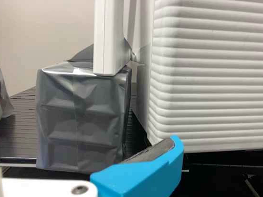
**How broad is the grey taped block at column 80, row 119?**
Approximately 89 millimeters

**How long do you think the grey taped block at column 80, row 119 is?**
Approximately 144 millimeters

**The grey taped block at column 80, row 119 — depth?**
Approximately 211 millimeters

